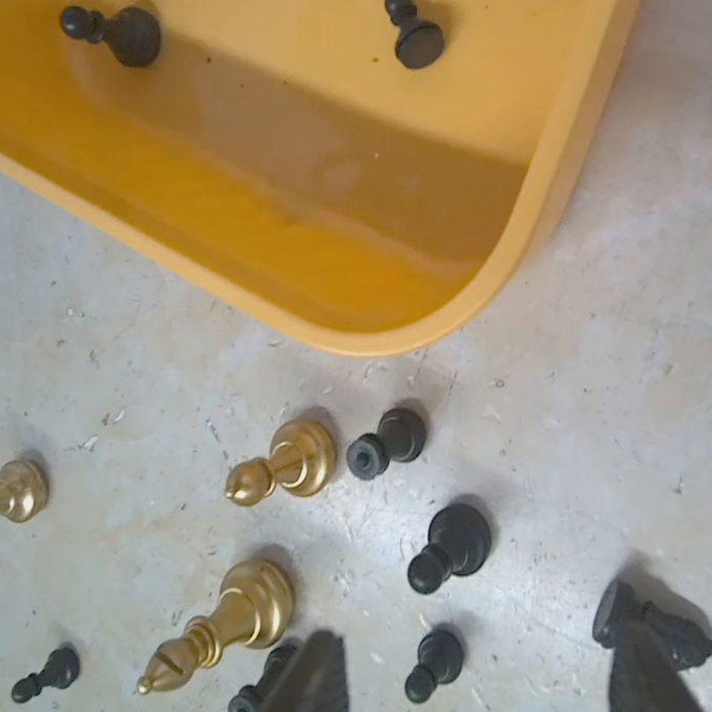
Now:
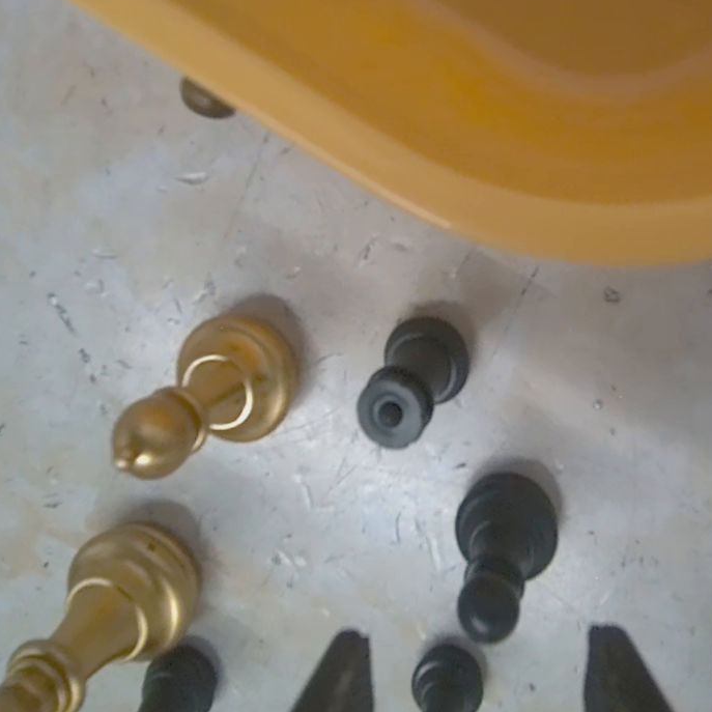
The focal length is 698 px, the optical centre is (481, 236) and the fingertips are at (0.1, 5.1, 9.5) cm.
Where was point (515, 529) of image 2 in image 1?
[453, 534]
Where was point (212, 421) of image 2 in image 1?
[281, 480]
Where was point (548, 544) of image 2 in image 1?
[482, 548]
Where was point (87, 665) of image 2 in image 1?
[225, 637]
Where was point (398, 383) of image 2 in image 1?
[366, 442]
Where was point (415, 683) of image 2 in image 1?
[418, 652]
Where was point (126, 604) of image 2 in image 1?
[249, 605]
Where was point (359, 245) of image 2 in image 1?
[361, 370]
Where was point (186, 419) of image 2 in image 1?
[263, 474]
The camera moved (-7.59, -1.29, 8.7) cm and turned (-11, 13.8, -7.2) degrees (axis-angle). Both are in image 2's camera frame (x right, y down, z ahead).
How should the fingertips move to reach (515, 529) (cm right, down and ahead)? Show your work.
Match in image 1: (453, 534)
Lens distortion: small
Without the rotation = (453, 534) rotated by (11, -13.8, 7.2) degrees = (258, 379)
Parallax in x = 258 − 515 = -257 px
Pixels from centre = 258 − 481 = -223 px
Depth = (focal length × move right − pixels from centre × move ahead) ÷ parallax = (698 × (-7.59) − (-223) × 8.7) ÷ (-257) = (-5297.82 − (-1940.1)) ÷ (-257) = -3357.72 ÷ (-257) = 13.1 cm
Right of the camera ≈ 0.6 cm
Down from the camera ≈ 5.1 cm
From the fingertips = (right, down, depth) − fingertips = (0.6, 5.1, 13.1) − (0.1, 5.1, 9.5) = (0.5, 0.0, 3.6) cm
Between the fingers? no
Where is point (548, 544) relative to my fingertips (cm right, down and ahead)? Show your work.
Match in image 1: (482, 548)
Lens distortion: small
Without the rotation = (482, 548) rotated by (11, -13.8, 7.2) degrees = (286, 393)
Parallax in x = 286 − 548 = -262 px
Pixels from centre = 286 − 481 = -195 px
Depth = (focal length × move right − pixels from centre × move ahead) ÷ parallax = (698 × (-7.59) − (-195) × 8.7) ÷ (-262) = (-5297.82 − (-1696.5)) ÷ (-262) = -3601.32 ÷ (-262) = 13.7 cm
Right of the camera ≈ 1.3 cm
Down from the camera ≈ 5.6 cm
From the fingertips = (right, down, depth) − fingertips = (1.3, 5.6, 13.7) − (0.1, 5.1, 9.5) = (1.2, 0.5, 4.2) cm
Between the fingers? no
